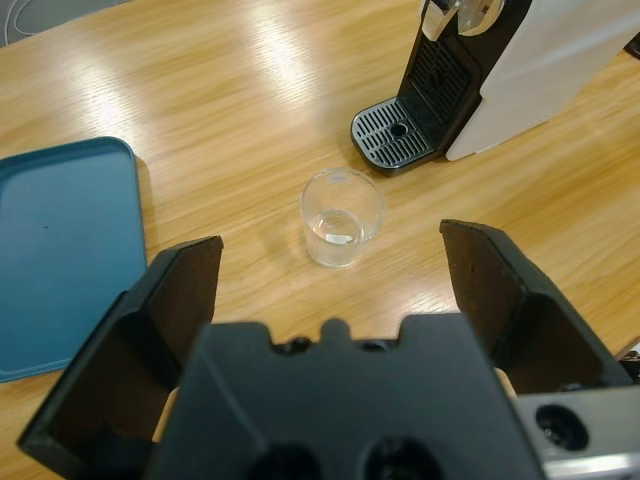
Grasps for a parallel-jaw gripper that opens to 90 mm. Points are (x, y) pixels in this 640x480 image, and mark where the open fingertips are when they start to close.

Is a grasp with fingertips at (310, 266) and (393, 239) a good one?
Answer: No

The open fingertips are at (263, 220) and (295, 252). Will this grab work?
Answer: No

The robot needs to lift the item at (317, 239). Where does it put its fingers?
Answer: [[297, 226], [384, 196]]

